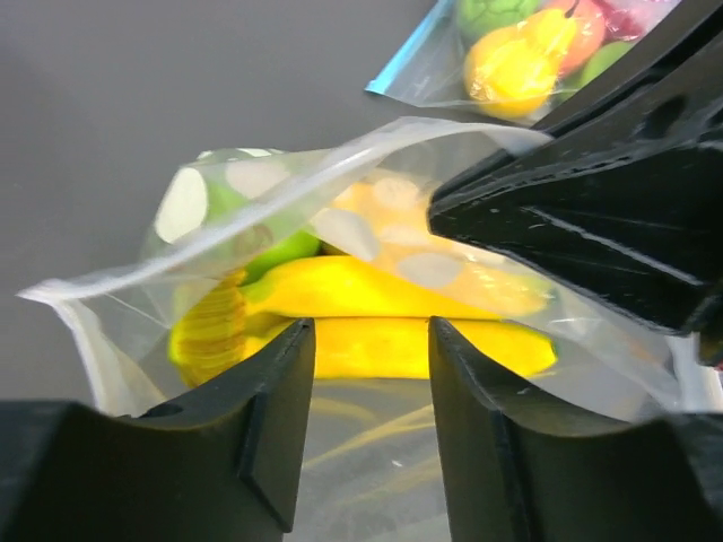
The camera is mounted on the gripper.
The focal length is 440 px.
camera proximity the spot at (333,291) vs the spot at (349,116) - the spot at (333,291)
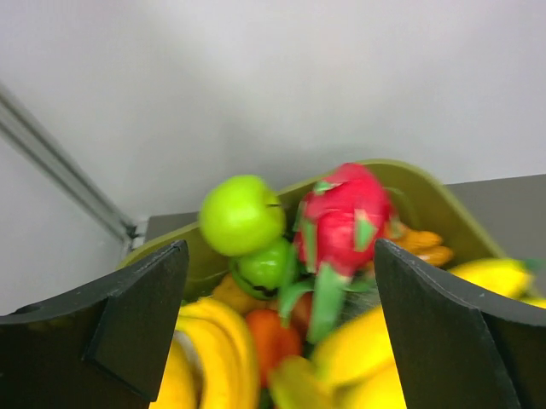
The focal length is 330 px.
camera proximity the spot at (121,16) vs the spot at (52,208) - the spot at (121,16)
